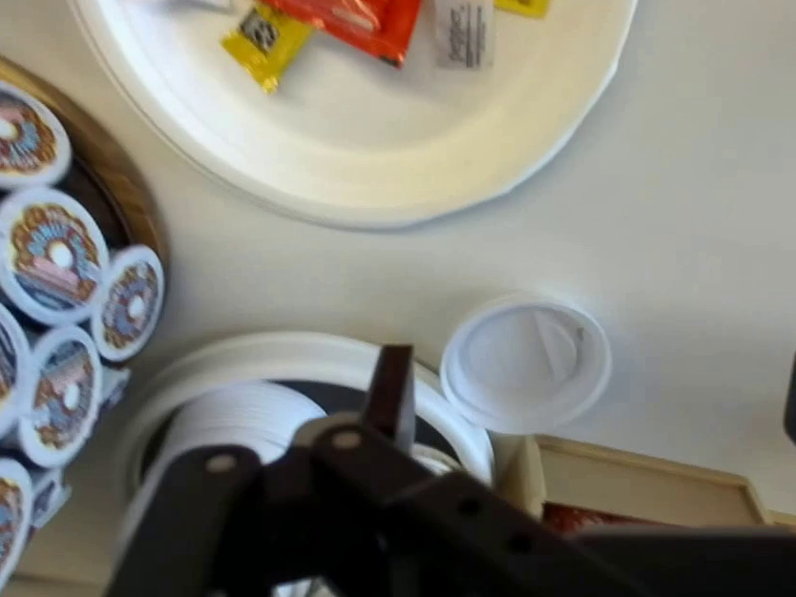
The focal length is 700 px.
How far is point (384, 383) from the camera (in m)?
0.14
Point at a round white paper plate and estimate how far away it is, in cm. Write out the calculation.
Location: (379, 146)
Edge pixels: (130, 99), (609, 81)
Span in the image = √((609 − 130)² + (99 − 81)²) = 479 px
True span ≈ 20.0 cm
Distance = focal length × true span ÷ span in the image = 700 × 20.0 ÷ 479 = 29.2 cm
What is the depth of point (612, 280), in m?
0.38
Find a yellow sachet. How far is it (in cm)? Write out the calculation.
Location: (264, 43)
Edge pixels: (246, 69), (282, 13)
Span in the image = √((282 − 246)² + (69 − 13)²) = 67 px
True span ≈ 2.8 cm
Distance = focal length × true span ÷ span in the image = 700 × 2.8 ÷ 67 = 29.3 cm
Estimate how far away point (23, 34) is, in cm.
29.2
